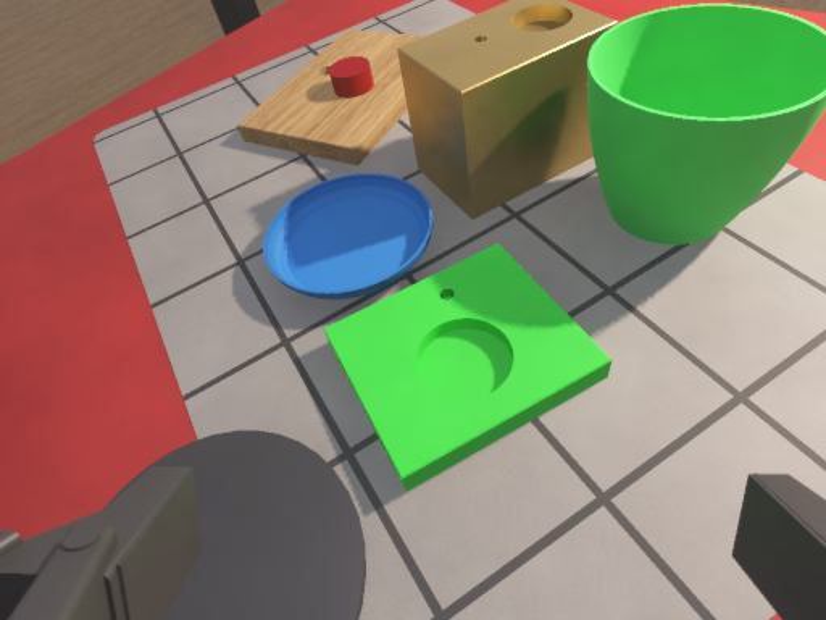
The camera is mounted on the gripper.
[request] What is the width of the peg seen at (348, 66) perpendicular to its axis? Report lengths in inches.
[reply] 1 inch.
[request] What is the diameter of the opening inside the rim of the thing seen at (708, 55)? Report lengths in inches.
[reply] 3 inches.
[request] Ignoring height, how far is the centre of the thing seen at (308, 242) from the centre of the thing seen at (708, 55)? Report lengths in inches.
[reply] 5 inches.
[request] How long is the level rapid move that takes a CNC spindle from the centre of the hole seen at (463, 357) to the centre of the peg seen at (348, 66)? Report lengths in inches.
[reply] 8 inches.
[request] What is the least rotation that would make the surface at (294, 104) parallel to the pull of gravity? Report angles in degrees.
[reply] 90°.
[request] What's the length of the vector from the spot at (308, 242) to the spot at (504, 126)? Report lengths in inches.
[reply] 4 inches.
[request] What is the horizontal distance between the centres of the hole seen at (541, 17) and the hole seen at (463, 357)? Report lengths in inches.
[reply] 6 inches.
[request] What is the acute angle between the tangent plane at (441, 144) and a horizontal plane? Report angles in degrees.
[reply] 90°.
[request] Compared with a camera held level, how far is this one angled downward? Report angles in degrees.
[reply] 50°.
